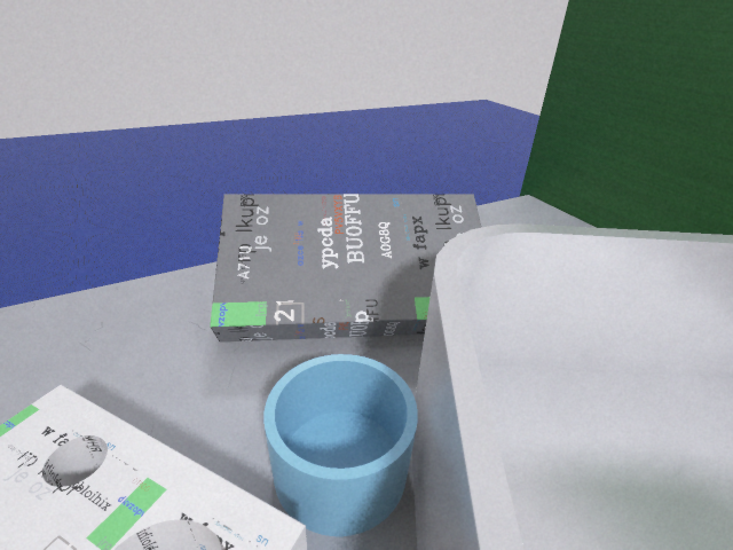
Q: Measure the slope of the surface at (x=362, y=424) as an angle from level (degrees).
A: roughly 0°
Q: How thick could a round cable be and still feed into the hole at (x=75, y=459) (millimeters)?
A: roughly 20 millimeters
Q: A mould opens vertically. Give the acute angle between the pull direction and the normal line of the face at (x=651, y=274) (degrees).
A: roughly 90°
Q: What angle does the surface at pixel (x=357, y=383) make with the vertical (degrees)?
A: roughly 1°
